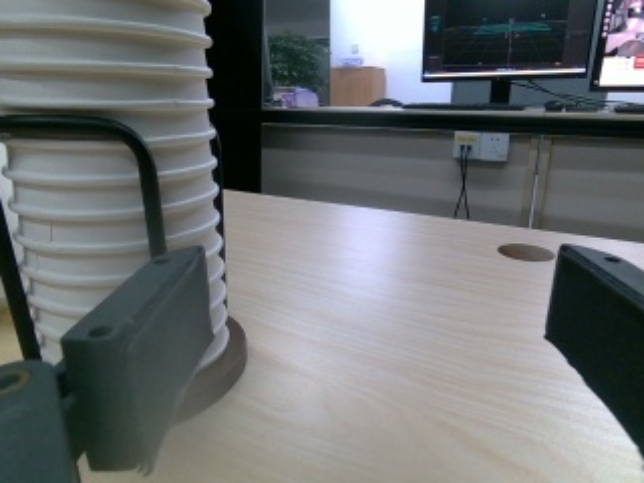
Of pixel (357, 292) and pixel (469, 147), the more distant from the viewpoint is pixel (469, 147).
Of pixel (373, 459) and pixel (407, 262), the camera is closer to pixel (373, 459).
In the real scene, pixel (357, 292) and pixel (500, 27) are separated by 1625 mm, point to point.
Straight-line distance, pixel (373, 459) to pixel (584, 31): 1729 mm.
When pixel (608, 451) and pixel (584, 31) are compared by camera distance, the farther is pixel (584, 31).
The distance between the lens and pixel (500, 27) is 1572 mm.
